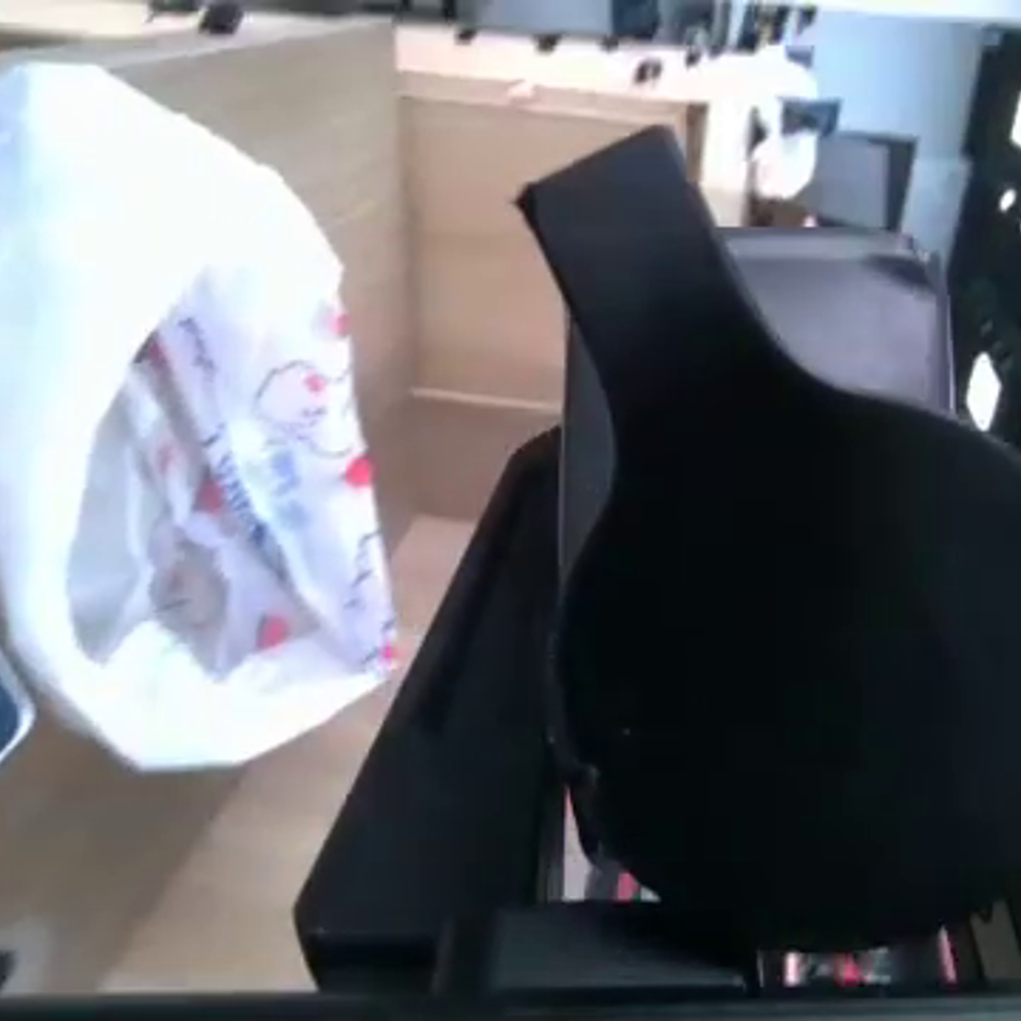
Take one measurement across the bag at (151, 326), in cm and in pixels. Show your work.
True size ≈ 32.1 cm
Edge pixels: (115, 79), (215, 763)
Size in pixels = √((215 - 115)² + (763 - 79)²) = 691 px
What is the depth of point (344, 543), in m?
0.580
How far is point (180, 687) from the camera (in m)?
0.466
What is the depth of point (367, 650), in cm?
56.3
